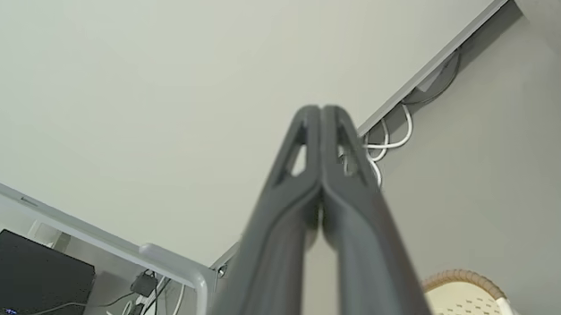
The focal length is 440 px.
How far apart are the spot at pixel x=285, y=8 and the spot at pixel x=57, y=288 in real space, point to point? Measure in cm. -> Roughly 187.1 cm in a straight line.
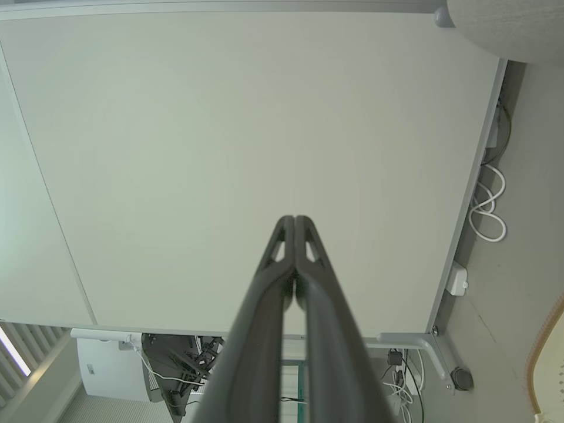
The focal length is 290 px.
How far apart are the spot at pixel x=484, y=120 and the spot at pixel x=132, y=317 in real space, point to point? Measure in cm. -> Roughly 122.2 cm in a straight line.
